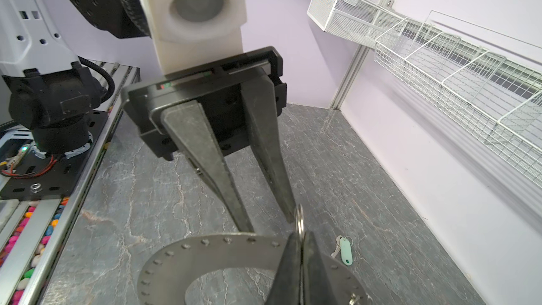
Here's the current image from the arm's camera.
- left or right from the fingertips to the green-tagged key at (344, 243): right
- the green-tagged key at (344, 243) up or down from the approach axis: down
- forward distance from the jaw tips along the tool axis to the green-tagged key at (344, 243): 8.7 inches
